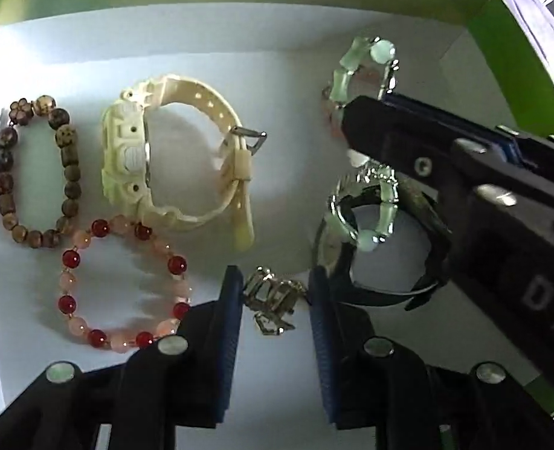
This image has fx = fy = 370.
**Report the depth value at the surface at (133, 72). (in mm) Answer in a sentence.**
The distance between the lens and the surface at (133, 72) is 169 millimetres.

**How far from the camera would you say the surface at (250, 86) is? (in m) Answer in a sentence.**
From the viewpoint of this photo, the surface at (250, 86) is 0.182 metres away.

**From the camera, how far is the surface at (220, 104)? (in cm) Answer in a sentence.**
Seen from the camera, the surface at (220, 104) lies at a depth of 15.3 centimetres.

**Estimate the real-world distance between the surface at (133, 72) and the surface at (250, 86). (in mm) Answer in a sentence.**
The vector from the surface at (133, 72) to the surface at (250, 86) has a length of 62 millimetres.

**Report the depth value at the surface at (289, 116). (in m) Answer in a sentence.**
The surface at (289, 116) appears at a camera distance of 0.182 metres.

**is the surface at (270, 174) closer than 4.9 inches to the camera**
No.

